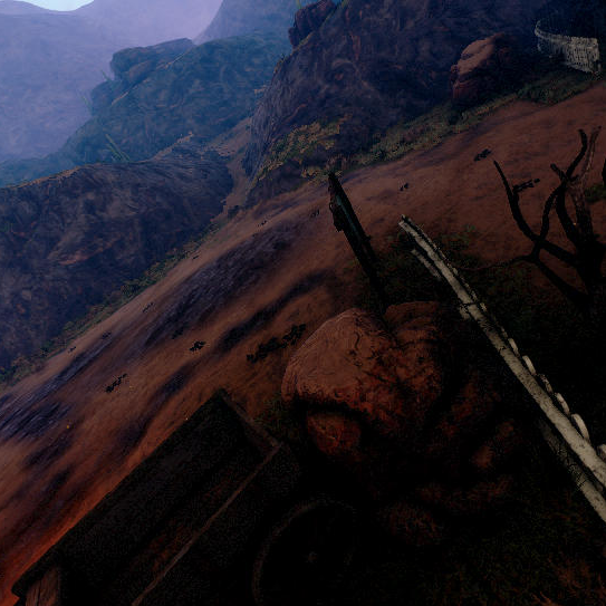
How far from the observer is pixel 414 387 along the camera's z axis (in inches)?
121

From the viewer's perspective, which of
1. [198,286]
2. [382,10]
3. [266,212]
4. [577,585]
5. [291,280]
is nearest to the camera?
[577,585]

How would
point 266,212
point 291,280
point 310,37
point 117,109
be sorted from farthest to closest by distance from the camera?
point 117,109 > point 310,37 > point 266,212 > point 291,280

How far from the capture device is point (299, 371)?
12.0ft

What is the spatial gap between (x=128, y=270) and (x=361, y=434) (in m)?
28.7

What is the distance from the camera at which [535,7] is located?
21738 millimetres

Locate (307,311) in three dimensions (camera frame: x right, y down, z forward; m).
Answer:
(0.12, 0.23, 8.54)

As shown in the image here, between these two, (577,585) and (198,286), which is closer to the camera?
(577,585)

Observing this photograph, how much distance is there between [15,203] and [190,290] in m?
26.2

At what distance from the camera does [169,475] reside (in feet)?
13.5

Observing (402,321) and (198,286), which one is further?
(198,286)

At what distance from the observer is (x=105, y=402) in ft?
36.1

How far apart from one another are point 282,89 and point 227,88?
31.7 meters

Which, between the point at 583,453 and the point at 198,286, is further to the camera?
the point at 198,286

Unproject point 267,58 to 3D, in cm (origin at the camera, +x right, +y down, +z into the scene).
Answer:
(-568, -3928, 5879)

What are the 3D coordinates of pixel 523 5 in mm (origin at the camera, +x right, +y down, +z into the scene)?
(13368, -17949, 21879)

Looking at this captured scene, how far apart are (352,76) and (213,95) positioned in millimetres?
39170

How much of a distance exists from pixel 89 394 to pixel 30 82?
9579cm

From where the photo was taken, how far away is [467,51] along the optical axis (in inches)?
665

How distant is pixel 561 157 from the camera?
8125mm

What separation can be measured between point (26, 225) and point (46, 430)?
2599 cm

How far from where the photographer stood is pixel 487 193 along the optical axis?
867 centimetres

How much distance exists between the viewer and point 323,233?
42.8 feet
